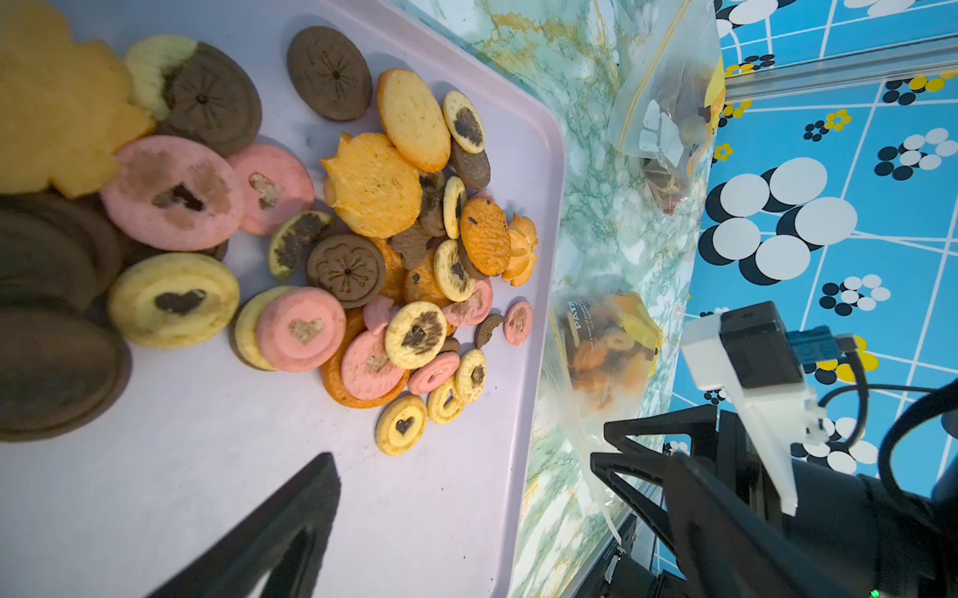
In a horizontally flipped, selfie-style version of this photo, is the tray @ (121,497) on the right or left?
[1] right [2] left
1
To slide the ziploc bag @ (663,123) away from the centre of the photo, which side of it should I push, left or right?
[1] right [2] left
2
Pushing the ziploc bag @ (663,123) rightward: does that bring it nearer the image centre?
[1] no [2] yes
1
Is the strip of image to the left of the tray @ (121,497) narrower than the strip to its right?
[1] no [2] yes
2
